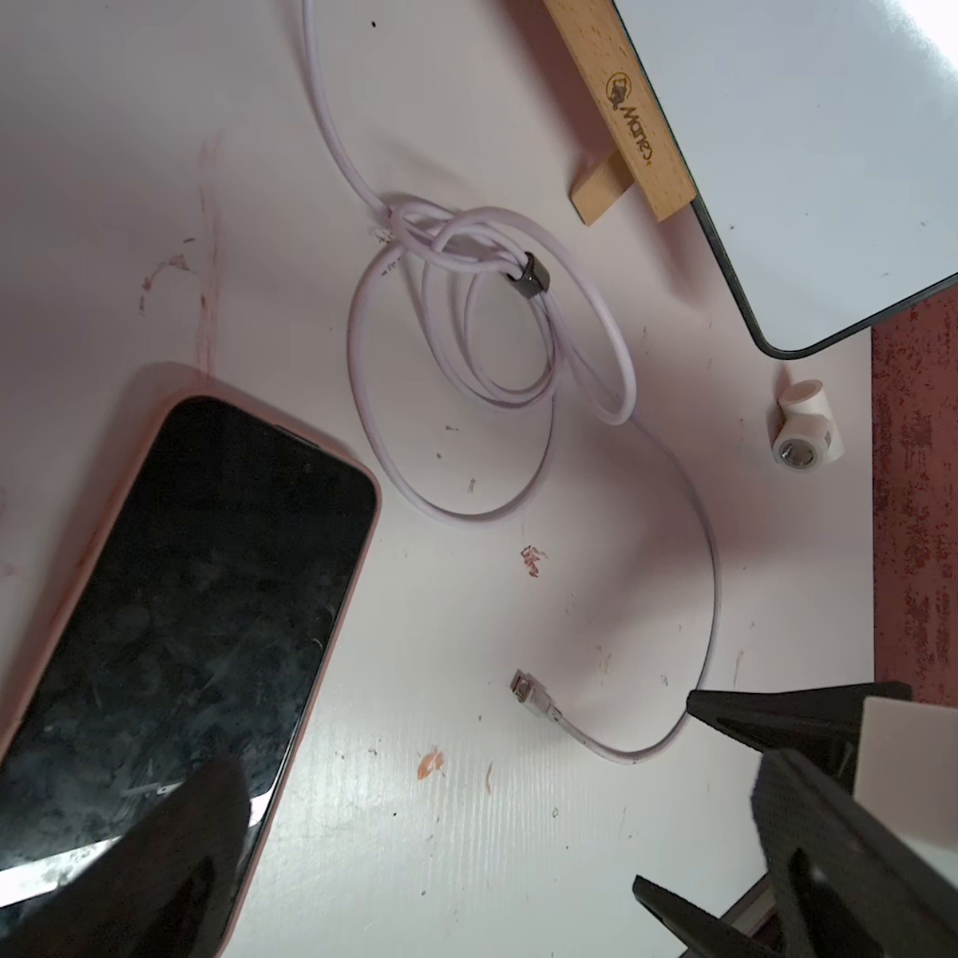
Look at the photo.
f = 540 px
Input: Does reaching the phone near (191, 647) mean moving the hand left or right?
Output: Left
Input: What is the depth gap between the gripper fingertips and the phone, along the approach direction only, in millimetres? A rough figure will do.
Output: Around 55 mm
Input: Where do I need to move, side to side and up and down, to be pointing at the dark clip, in millimetres? A rough figure will do.
Output: Right by 14 mm, then up by 50 mm
Input: Along the gripper's pointing direction, how far is the fingertip plane from the dark clip, in millimetres? A rough figure will do.
Output: Around 190 mm
